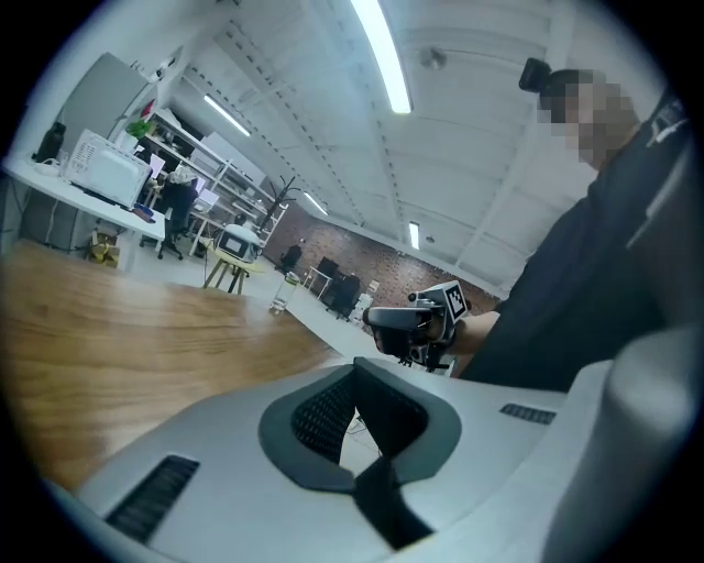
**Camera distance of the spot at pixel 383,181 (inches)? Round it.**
105 inches

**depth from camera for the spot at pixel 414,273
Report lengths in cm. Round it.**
459 centimetres

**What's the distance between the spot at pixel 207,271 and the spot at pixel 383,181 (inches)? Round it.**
133 inches

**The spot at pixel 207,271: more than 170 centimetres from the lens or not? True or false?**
true

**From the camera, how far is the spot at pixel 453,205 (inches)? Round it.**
97 inches

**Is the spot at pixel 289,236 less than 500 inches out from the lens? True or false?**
true

